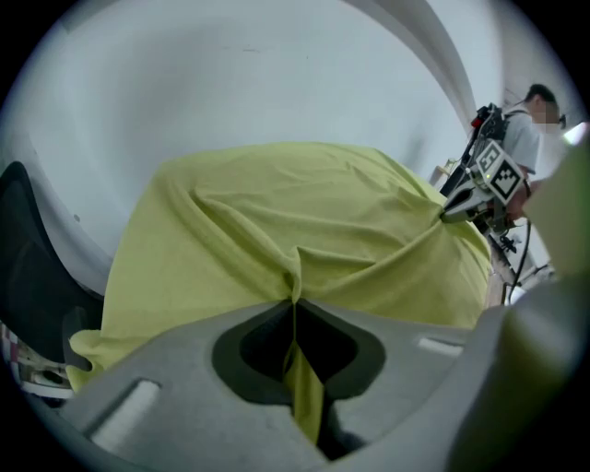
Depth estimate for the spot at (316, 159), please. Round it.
about 32 centimetres
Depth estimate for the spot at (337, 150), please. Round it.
about 39 centimetres
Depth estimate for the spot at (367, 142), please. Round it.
about 58 centimetres
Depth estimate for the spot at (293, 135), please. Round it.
about 45 centimetres
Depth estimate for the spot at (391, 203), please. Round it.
about 26 centimetres
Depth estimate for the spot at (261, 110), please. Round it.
about 34 centimetres
